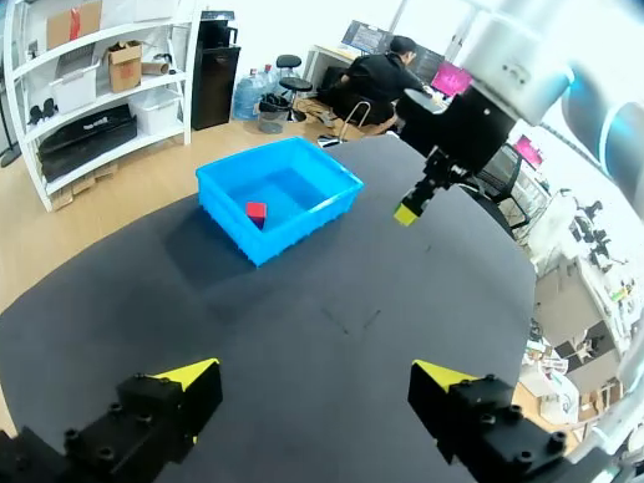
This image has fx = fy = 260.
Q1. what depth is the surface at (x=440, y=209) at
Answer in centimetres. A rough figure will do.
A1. 62 cm

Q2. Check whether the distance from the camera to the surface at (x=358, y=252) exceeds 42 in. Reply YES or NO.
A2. NO

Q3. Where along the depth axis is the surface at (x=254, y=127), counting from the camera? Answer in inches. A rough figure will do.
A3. 79 in

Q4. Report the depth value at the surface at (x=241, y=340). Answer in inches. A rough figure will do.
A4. 11 in

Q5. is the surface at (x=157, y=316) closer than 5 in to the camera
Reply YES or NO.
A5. NO

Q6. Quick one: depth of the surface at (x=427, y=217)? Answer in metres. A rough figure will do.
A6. 0.58 m

